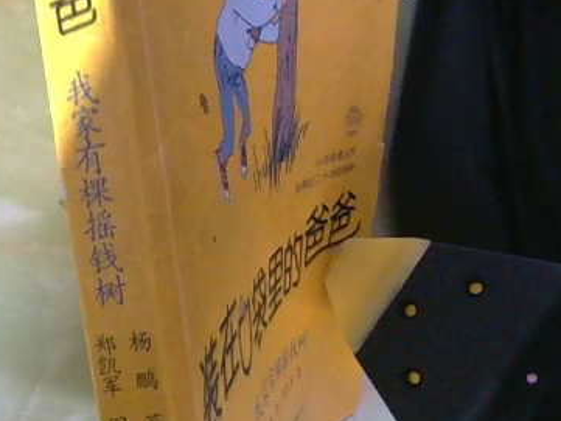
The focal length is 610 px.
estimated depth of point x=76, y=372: 15 centimeters.
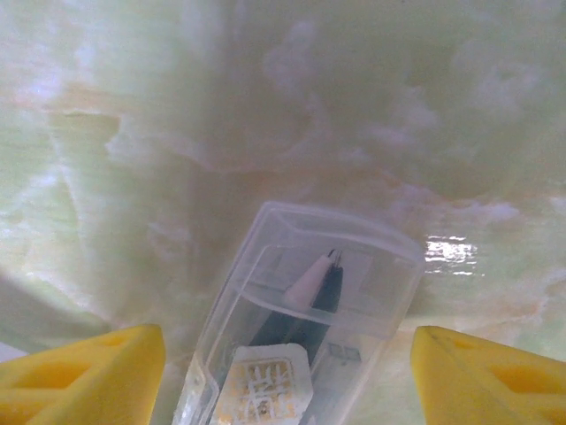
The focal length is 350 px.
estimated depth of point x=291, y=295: 9 centimeters.
